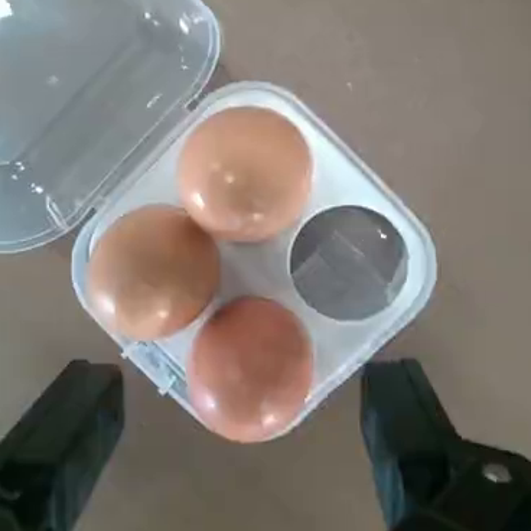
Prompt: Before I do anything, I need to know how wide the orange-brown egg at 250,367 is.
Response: 0.040m.

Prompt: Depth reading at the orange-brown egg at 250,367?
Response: 0.178m.

